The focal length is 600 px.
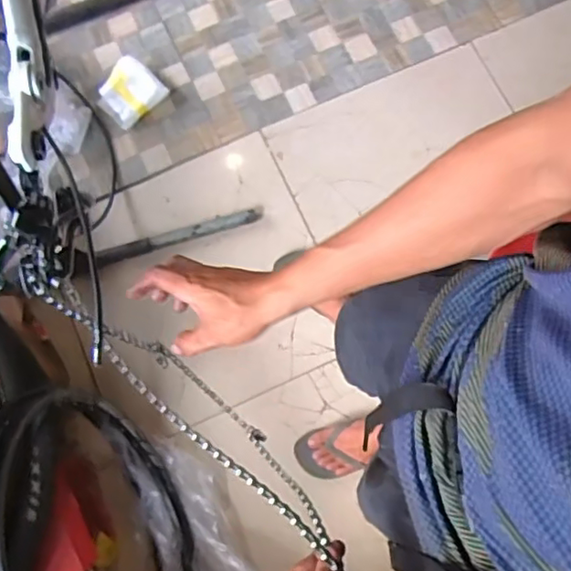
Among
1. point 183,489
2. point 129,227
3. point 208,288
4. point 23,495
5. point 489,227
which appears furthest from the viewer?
point 129,227

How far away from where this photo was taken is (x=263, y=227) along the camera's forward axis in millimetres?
1453

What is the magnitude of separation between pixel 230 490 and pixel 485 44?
126.7 centimetres

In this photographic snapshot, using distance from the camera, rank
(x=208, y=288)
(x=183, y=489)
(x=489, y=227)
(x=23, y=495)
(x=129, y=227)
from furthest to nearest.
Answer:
(x=129, y=227) > (x=183, y=489) > (x=23, y=495) > (x=208, y=288) > (x=489, y=227)

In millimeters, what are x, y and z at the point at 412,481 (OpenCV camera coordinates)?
(109, 168, 519)

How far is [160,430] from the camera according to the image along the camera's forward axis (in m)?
1.288

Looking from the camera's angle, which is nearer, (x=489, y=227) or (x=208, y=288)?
(x=489, y=227)

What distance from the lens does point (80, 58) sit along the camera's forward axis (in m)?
1.521

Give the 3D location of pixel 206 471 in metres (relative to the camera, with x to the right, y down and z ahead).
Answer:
(-0.173, 0.404, 1.300)

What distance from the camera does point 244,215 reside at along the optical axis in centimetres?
144.5

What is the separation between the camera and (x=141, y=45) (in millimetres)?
1557

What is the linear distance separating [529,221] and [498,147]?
0.190 feet

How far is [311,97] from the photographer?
153.7cm

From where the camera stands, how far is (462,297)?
53.3cm

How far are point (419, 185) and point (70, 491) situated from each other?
98.6 centimetres

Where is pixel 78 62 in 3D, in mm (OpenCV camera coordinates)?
(-531, -571, 1523)

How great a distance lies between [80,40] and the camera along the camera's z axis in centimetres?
154.7

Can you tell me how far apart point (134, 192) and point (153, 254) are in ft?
0.547

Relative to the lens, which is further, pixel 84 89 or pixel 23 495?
pixel 84 89

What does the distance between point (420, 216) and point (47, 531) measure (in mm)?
1001

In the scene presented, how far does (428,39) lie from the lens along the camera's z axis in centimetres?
156.9

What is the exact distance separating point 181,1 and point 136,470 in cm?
122.9
